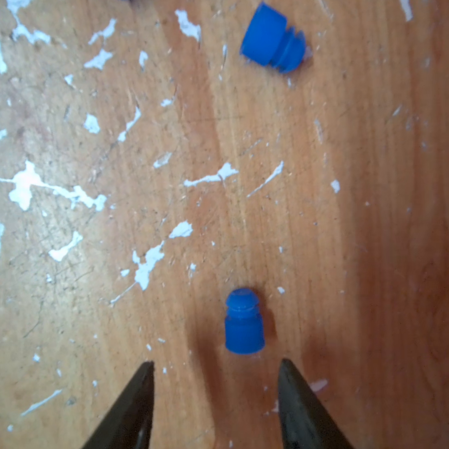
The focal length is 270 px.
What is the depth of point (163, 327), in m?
0.120
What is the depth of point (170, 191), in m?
0.111
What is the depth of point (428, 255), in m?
0.123
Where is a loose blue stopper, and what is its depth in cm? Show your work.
Pixel: (244, 322)
Endpoints: (224, 322), (262, 320)
Size in pixels = sqrt((262 - 224)^2 + (322 - 320)^2) = 38 px
Actual size ≈ 1.6 cm
Depth = focal length * actual size / size in pixels = 270 * 1.6 / 38 = 11.4 cm
